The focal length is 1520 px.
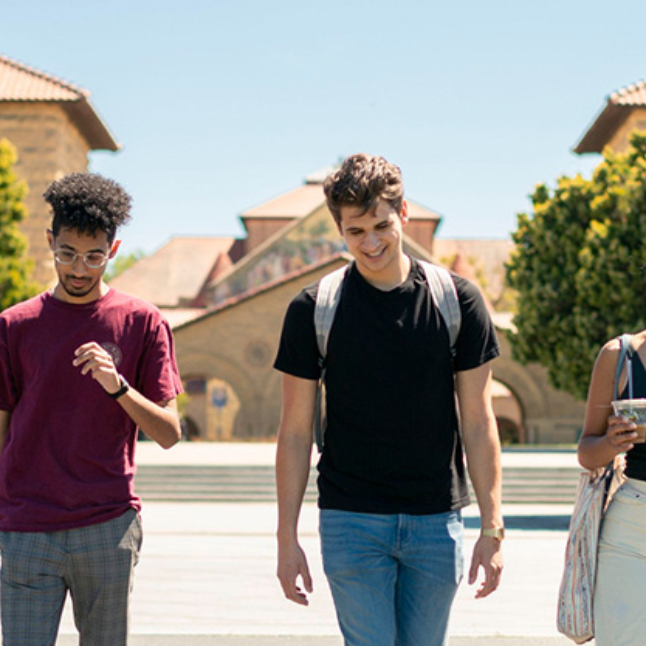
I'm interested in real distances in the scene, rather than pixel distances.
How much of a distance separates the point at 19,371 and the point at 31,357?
8 cm

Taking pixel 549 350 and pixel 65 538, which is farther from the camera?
pixel 549 350

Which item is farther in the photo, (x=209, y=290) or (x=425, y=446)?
(x=209, y=290)

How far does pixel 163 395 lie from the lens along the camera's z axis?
4388 millimetres

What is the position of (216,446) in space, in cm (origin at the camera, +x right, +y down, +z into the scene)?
(-295, 343, 4199)

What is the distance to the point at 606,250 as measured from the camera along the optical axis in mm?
24613

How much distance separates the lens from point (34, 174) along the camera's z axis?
48.7 m

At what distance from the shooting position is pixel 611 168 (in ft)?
84.5

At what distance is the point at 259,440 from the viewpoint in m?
54.9

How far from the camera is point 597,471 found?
4.34m

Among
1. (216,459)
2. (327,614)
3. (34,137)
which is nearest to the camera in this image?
(327,614)

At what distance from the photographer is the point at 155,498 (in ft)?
105

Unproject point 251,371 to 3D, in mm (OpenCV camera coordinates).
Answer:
(-2711, 1834, 57912)

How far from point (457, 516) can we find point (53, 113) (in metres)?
46.4

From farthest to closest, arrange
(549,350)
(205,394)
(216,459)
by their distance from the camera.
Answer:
(205,394) > (216,459) > (549,350)

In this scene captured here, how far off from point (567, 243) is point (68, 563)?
2207cm

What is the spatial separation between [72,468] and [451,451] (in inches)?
42.5

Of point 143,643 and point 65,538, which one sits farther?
point 143,643

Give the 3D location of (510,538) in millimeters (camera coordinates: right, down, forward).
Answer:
(2627, 3018, 21140)

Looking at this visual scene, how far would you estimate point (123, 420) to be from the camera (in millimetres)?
4318

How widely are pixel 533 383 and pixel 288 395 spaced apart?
164 feet

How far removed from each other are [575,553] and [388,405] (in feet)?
2.25

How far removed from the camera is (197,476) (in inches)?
1301
